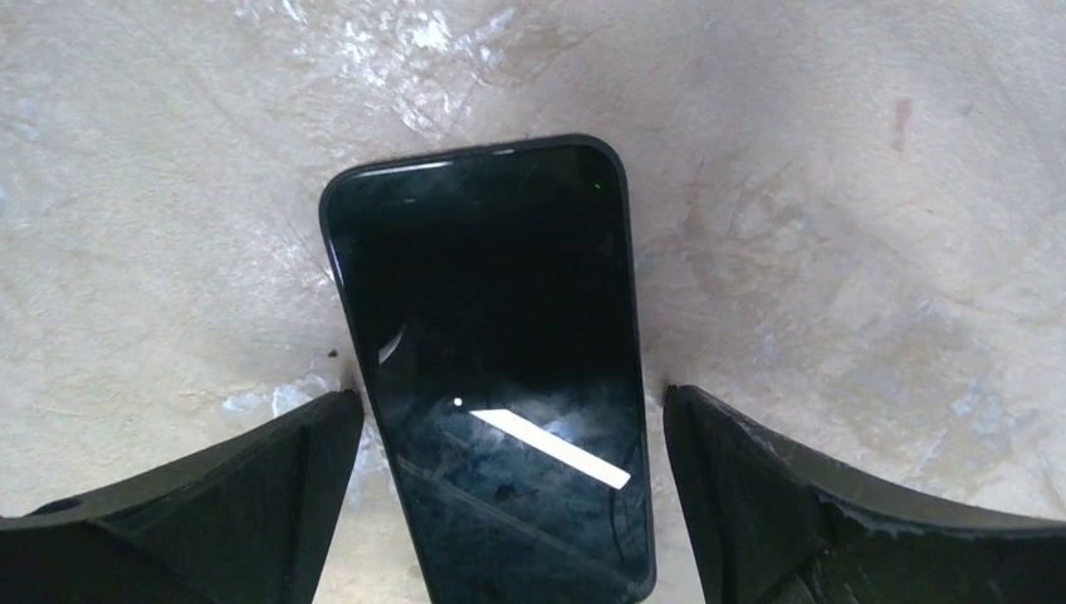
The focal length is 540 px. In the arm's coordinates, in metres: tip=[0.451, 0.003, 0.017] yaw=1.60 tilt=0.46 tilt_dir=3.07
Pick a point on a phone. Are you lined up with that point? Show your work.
Phone: at (490, 340)
Where the gripper would land: (512, 398)
Error right in the image ≈ -0.005 m
Error up in the image ≈ 0.018 m
Image right, in the arm's axes = (cos(yaw), sin(yaw)) = (cos(1.60), sin(1.60)) = (-0.029, 1.000)
Image up, in the arm's axes = (-sin(yaw), cos(yaw)) = (-1.000, -0.029)
Move = error right × image right + error up × image up = -0.005 × (-0.029, 1.000) + 0.018 × (-1.000, -0.029) = (-0.018, -0.006) m
Target = tip + move = (0.451, 0.003) + (-0.018, -0.006) = (0.433, -0.003) m
Length of the move = √((-0.018)² + (-0.006)²) = 0.019 m
Lined up (within 0.02 m)? 0.019 < 0.02, so yes
